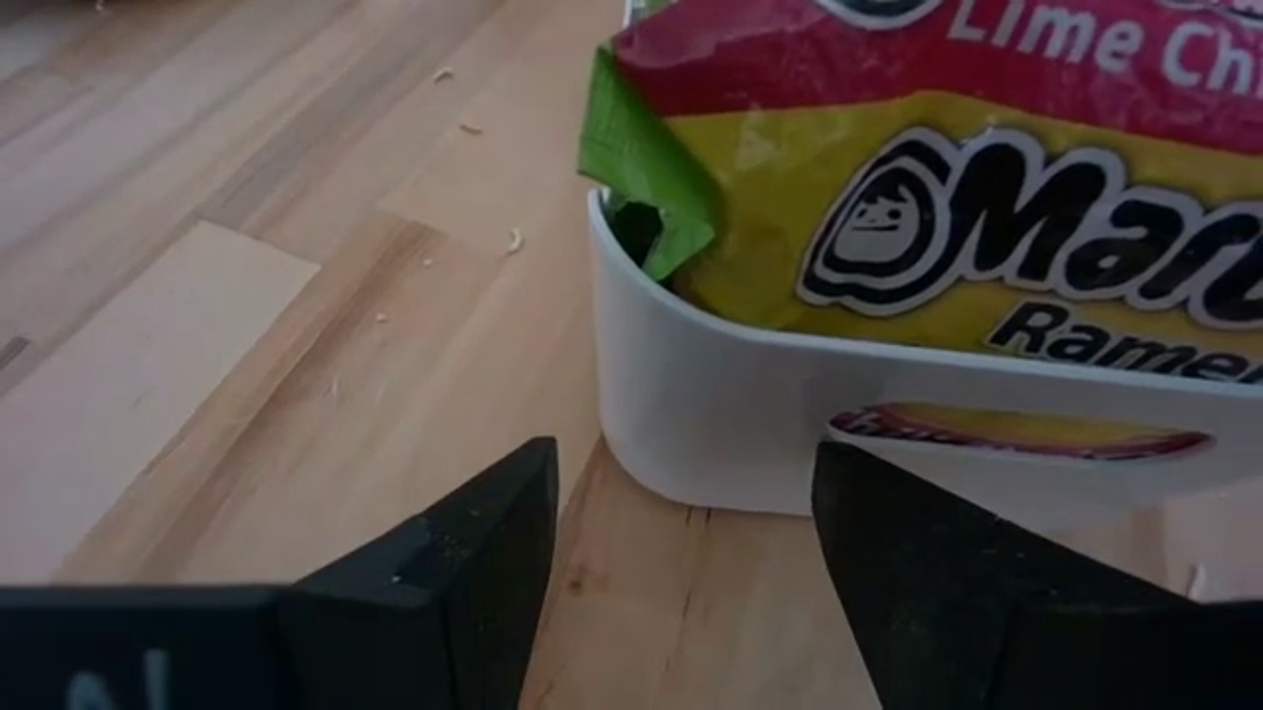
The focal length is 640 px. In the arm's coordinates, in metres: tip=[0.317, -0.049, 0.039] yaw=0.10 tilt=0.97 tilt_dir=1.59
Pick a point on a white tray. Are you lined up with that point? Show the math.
White tray: pixel (725, 393)
Where the gripper would land, going straight down: (695, 471)
Gap right in the picture ≈ 0.000 m
Gap up in the picture ≈ 0.001 m
Picture right, in the arm's axes = (cos(yaw), sin(yaw)) = (cos(0.10), sin(0.10)) = (0.995, 0.100)
Picture up, in the arm's axes = (-sin(yaw), cos(yaw)) = (-0.100, 0.995)
Move = gap right * picture right + gap up * picture up = 0.000 * (0.995, 0.100) + 0.001 * (-0.100, 0.995) = (0.000, 0.001) m
New position = tip + move = (0.317, -0.049) + (0.000, 0.001) = (0.317, -0.048) m
Length of the move = sqrt(0.000^2 + 0.001^2) = 0.001 m
Lined up (within 0.02 m)? 0.001 < 0.02, so yes
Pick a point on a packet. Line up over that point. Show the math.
Packet: pixel (944, 174)
Where the gripper would land, going straight down: (695, 471)
Gap right in the picture ≈ 0.014 m
Gap up in the picture ≈ 0.004 m
Picture right, in the arm's axes = (cos(yaw), sin(yaw)) = (cos(0.10), sin(0.10)) = (0.995, 0.100)
Picture up, in the arm's axes = (-sin(yaw), cos(yaw)) = (-0.100, 0.995)
Move = gap right * picture right + gap up * picture up = 0.014 * (0.995, 0.100) + 0.004 * (-0.100, 0.995) = (0.014, 0.005) m
New position = tip + move = (0.317, -0.049) + (0.014, 0.005) = (0.331, -0.044) m
Length of the move = sqrt(0.014^2 + 0.005^2) = 0.015 m
Lined up before the move (within 0.02 m)? 0.015 < 0.02, so yes
